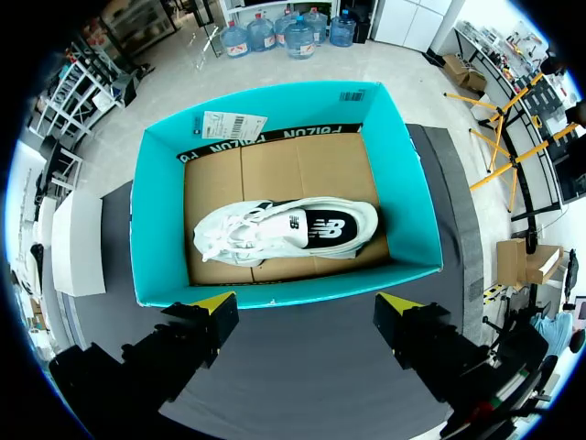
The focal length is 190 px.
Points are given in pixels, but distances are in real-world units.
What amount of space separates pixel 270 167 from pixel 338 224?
6.88 inches

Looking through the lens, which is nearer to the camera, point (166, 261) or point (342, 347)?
point (166, 261)

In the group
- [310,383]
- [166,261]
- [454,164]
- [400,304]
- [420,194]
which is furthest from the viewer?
[454,164]

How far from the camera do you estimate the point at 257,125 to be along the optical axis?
0.300 metres

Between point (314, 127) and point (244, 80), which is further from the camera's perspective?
point (244, 80)

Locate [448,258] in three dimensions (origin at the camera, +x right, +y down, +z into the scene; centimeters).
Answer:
(31.2, 7.3, 33.7)

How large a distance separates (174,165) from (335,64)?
1.887 metres

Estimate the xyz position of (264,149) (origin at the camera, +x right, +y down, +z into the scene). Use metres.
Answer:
(-0.086, -0.153, 0.362)

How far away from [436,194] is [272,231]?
1.183 feet

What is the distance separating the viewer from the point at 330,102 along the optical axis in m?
0.267

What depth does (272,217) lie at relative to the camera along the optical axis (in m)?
0.255

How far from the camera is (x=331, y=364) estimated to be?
0.307 meters

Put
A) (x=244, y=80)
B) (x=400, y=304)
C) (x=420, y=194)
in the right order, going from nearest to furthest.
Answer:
(x=400, y=304), (x=420, y=194), (x=244, y=80)

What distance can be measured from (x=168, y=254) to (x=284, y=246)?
21.7 cm

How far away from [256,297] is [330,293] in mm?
85

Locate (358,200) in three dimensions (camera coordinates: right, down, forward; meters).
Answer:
(0.096, -0.047, 0.348)

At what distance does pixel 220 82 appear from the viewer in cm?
134.4

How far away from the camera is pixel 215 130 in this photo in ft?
0.933

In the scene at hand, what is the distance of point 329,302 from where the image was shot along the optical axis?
0.327 meters

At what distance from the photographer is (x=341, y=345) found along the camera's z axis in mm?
314

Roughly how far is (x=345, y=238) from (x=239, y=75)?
76.66 inches

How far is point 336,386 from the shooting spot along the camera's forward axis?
0.298 meters
